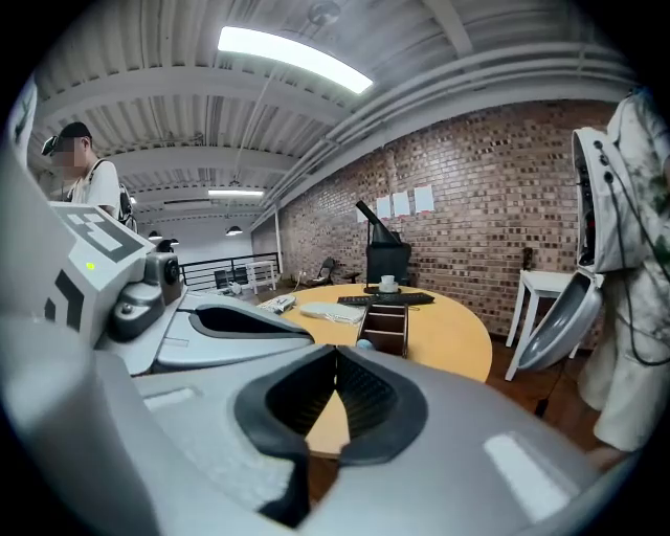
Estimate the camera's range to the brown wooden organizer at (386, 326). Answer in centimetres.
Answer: The camera is 36.2 cm from the brown wooden organizer at (386, 326).
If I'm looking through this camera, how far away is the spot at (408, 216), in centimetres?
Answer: Somewhere near 179.5 cm.
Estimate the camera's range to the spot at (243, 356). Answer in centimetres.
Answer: I'd say 7.6 cm.
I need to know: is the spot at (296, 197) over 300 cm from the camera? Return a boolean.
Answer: True
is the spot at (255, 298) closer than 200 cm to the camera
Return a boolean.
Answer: False
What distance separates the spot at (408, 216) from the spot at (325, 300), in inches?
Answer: Just about 62.2 in.
